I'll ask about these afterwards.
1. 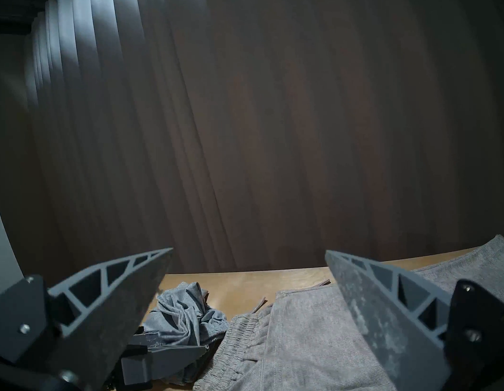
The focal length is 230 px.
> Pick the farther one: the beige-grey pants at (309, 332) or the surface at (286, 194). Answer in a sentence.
As for the beige-grey pants at (309, 332) and the surface at (286, 194), the farther away is the surface at (286, 194).
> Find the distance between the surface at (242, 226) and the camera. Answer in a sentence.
Seen from the camera, the surface at (242, 226) lies at a depth of 45.5 inches.
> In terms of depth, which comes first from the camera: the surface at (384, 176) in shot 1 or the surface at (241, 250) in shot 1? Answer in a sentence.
Comparing the surface at (384, 176) in shot 1 and the surface at (241, 250) in shot 1, the smaller distance from the camera belongs to the surface at (384, 176) in shot 1.
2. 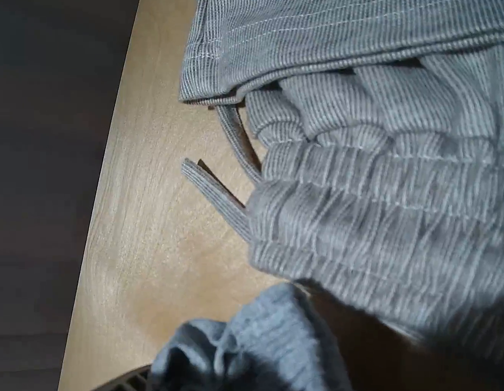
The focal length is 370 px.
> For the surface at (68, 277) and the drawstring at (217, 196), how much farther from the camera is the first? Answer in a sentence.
The depth gap between the drawstring at (217, 196) and the farther surface at (68, 277) is 24.2 inches.
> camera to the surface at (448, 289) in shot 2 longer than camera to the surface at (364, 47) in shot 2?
No
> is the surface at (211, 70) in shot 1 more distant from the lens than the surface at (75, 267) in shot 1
No
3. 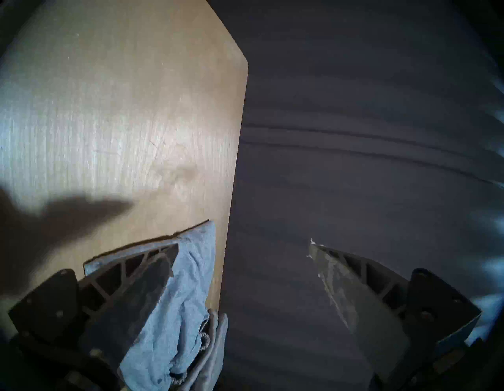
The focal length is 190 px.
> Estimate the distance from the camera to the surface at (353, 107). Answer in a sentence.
Looking through the camera, the surface at (353, 107) is about 31.2 inches away.
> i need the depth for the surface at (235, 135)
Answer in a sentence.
The surface at (235, 135) appears at a camera distance of 15.9 inches.
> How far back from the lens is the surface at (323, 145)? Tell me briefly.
The surface at (323, 145) sits 33.2 inches from the camera.
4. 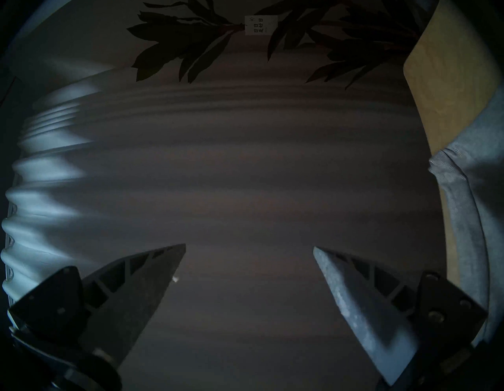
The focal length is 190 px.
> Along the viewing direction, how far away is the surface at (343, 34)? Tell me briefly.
The surface at (343, 34) sits 25.2 inches from the camera.
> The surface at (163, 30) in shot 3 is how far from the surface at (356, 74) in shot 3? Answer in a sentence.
As the crow flies, the surface at (356, 74) in shot 3 to the surface at (163, 30) in shot 3 is 35.8 inches.
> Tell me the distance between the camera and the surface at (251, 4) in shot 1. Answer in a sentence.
From where the picture was taken, the surface at (251, 4) in shot 1 is about 34.1 inches away.
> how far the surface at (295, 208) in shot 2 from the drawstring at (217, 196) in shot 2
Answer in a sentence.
Between the surface at (295, 208) in shot 2 and the drawstring at (217, 196) in shot 2, the distance is 2.4 inches.
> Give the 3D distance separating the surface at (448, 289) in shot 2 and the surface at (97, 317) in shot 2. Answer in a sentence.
Going straight from the surface at (448, 289) in shot 2 to the surface at (97, 317) in shot 2 covers 8.5 inches.
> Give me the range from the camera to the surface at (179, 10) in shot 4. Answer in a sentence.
The surface at (179, 10) in shot 4 lies at roughly 24.3 inches from the camera.
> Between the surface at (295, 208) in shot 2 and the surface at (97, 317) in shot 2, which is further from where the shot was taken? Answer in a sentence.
Comparing how far the surface at (97, 317) in shot 2 and the surface at (295, 208) in shot 2 are from the camera, the farther is the surface at (97, 317) in shot 2.
